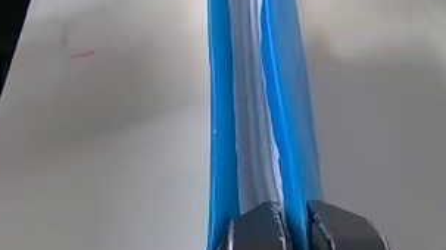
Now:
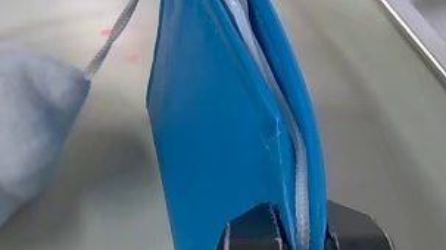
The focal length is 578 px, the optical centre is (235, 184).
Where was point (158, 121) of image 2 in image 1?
hidden
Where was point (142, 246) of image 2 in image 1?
hidden
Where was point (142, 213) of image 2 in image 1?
hidden
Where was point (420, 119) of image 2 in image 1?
out of view
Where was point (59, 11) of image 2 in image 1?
out of view
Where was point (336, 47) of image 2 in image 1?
out of view
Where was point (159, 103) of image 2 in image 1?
hidden
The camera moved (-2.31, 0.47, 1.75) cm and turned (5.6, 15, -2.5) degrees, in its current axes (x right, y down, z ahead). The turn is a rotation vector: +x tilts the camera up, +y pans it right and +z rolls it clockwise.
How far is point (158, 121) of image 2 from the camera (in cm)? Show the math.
Match in image 1: hidden, so can't triangulate
Estimated depth ≈ 20.0 cm
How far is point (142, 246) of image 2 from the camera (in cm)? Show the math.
Match in image 1: hidden, so can't triangulate
Estimated depth ≈ 17.7 cm
